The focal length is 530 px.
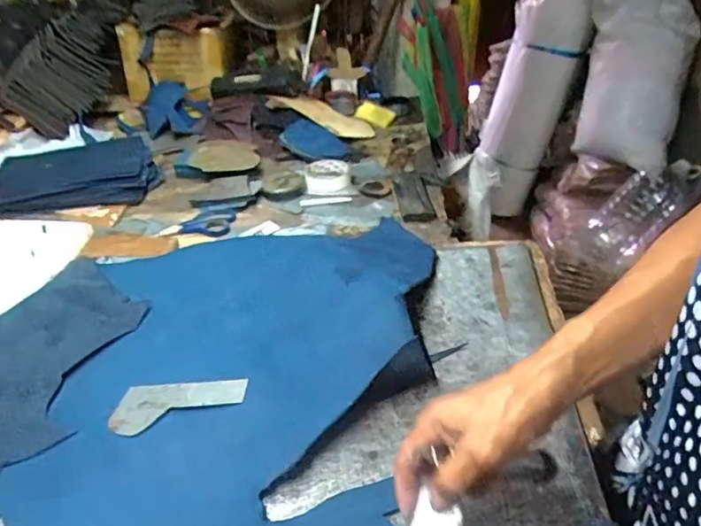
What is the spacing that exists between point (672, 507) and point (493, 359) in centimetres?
25.1

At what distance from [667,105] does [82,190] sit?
6.095 ft

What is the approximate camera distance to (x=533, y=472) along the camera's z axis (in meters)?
0.433

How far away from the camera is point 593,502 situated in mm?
451

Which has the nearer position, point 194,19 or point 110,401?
point 110,401

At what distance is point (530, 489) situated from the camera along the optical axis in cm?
46.5

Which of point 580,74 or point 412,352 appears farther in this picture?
point 580,74

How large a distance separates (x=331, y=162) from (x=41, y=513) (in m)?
0.733

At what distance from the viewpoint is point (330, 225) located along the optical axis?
0.878 m

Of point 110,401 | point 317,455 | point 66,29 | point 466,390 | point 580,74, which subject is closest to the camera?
point 466,390

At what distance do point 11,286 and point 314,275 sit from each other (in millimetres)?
439

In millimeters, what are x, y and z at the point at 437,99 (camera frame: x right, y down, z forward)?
(208, -390, 1270)

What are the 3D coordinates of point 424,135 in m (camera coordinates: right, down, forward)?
(0.162, -0.278, 1.161)

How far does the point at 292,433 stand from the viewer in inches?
19.63

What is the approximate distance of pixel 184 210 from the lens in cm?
93.6

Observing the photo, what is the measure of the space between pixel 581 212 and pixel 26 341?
1.878 metres

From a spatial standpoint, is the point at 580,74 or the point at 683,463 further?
the point at 580,74

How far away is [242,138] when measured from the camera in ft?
3.772

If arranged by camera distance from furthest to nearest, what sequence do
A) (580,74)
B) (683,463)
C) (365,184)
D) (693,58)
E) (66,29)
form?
(580,74) > (693,58) > (66,29) > (365,184) > (683,463)

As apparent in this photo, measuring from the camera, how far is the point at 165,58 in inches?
48.72

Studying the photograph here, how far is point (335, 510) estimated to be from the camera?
46.1cm

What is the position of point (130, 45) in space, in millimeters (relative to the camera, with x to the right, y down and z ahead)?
(-508, -502, 1226)

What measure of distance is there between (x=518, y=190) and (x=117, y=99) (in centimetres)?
175.2
